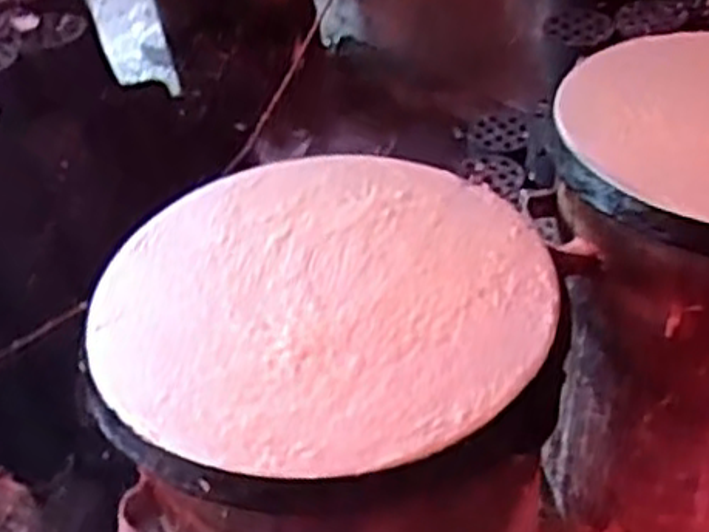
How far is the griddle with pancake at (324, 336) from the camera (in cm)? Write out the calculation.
Edges: (86, 318), (561, 318)
Real span ≈ 39.4 cm
Span in the image = 561 - 86 = 475 px
Focal length ≈ 960 px
Distance = focal length * real span / span in the image = 960 * 39.4 / 475 = 79.6 cm
